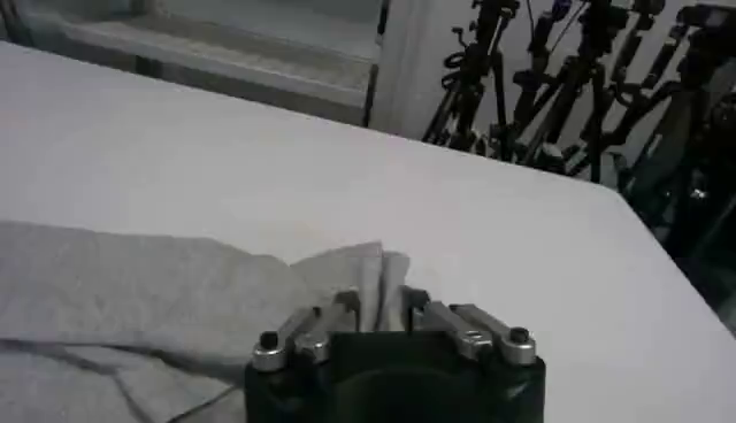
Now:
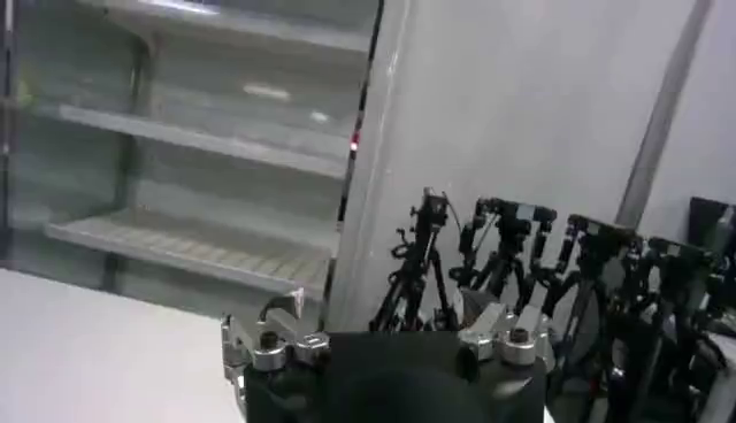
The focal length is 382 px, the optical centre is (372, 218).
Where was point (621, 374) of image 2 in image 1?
[703, 195]
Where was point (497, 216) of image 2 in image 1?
[585, 5]
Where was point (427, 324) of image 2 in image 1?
[480, 140]
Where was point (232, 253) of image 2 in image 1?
[265, 59]
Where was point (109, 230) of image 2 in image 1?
[130, 33]
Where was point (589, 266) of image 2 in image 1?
[694, 72]
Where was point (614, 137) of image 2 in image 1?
out of view
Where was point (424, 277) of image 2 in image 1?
[484, 81]
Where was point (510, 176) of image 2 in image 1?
out of view
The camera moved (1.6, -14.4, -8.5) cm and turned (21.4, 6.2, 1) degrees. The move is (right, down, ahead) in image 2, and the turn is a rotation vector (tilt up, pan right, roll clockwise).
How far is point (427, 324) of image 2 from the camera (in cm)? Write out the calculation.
In image 1: (480, 140)
Lens distortion: small
With the camera's turn undone = (480, 140) rotated by (-21.4, -6.2, -1) degrees = (435, 283)
Shift in y = 283 − 324 = -41 px
Pixels from centre = 283 − 218 = 65 px
Depth = (focal length × move down − pixels from centre × move ahead) / shift = (382 × (-14.4) − 65 × (-8.5)) / (-41) = (-5500.8 − (-552.5)) / (-41) = -4948.3 / (-41) = 120.7 cm
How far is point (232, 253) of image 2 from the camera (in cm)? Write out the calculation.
In image 1: (265, 59)
Lens distortion: small
With the camera's turn undone = (265, 59) rotated by (-21.4, -6.2, -1) degrees = (227, 210)
Shift in y = 210 − 253 = -43 px
Pixels from centre = 210 − 218 = -8 px
Depth = (focal length × move down − pixels from centre × move ahead) / shift = (382 × (-14.4) − (-8) × (-8.5)) / (-43) = (-5500.8 − 68) / (-43) = -5568.8 / (-43) = 129.5 cm
